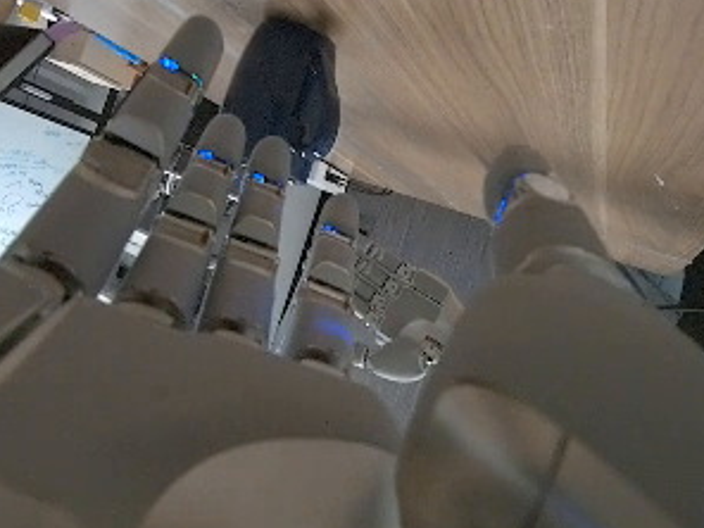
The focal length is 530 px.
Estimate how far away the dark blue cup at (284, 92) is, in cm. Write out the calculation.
Real size ≈ 8.4 cm
Edges: (239, 71), (340, 119)
Apparent size = √((340 − 239)² + (119 − 71)²) = 112 px
Depth = focal length × real size / apparent size = 530 × 8.4 / 112 = 39.8 cm
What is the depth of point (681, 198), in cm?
50.7
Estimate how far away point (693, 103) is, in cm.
31.2
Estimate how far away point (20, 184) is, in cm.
218.2
